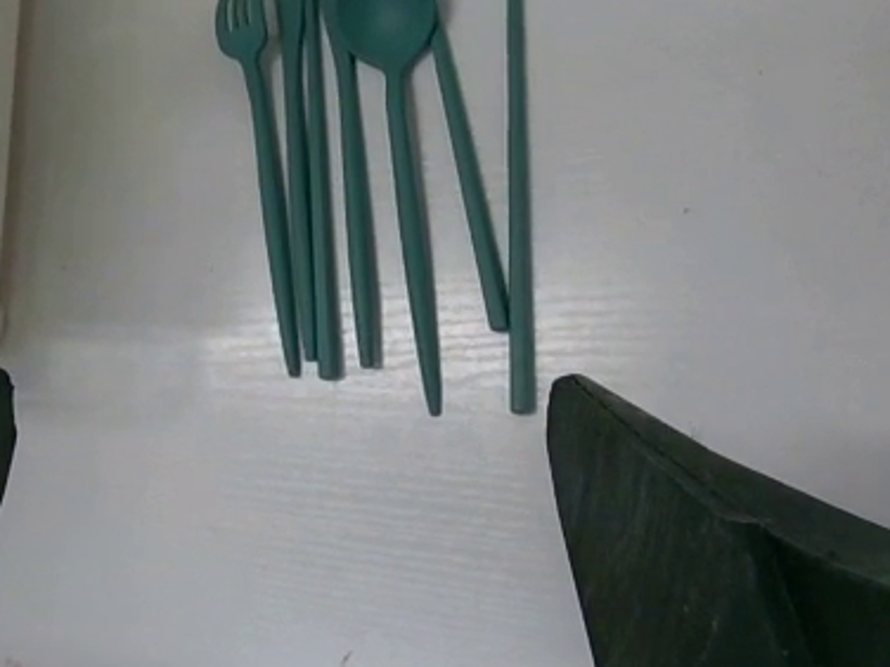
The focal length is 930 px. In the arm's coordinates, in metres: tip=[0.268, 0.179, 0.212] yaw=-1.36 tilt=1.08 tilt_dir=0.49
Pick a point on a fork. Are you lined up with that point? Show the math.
Fork: pixel (261, 140)
Spot straight below the gripper: (564, 403)
Error right in the image ≈ -0.116 m
Error up in the image ≈ 0.108 m
Image right, in the arm's axes = (cos(yaw), sin(yaw)) = (cos(-1.36), sin(-1.36)) = (0.209, -0.978)
Image up, in the arm's axes = (-sin(yaw), cos(yaw)) = (0.978, 0.209)
Move = error right · image right + error up · image up = -0.116 · (0.209, -0.978) + 0.108 · (0.978, 0.209) = (0.081, 0.136) m
New position = tip + move = (0.268, 0.179) + (0.081, 0.136) = (0.349, 0.315) m
Distance to move = √(0.081² + 0.136²) = 0.158 m
Lined up (within 0.02 m)? 0.158 ≥ 0.02, so no
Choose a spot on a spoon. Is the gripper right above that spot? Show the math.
Spoon: pixel (384, 10)
Spot straight below the gripper: (564, 403)
Error right in the image ≈ -0.059 m
Error up in the image ≈ 0.150 m
Image right, in the arm's axes = (cos(yaw), sin(yaw)) = (cos(-1.36), sin(-1.36)) = (0.209, -0.978)
Image up, in the arm's axes = (-sin(yaw), cos(yaw)) = (0.978, 0.209)
Move = error right · image right + error up · image up = -0.059 · (0.209, -0.978) + 0.150 · (0.978, 0.209) = (0.134, 0.089) m
New position = tip + move = (0.268, 0.179) + (0.134, 0.089) = (0.402, 0.268) m
Distance to move = √(0.134² + 0.089²) = 0.161 m
Lined up (within 0.02 m)? 0.161 ≥ 0.02, so no
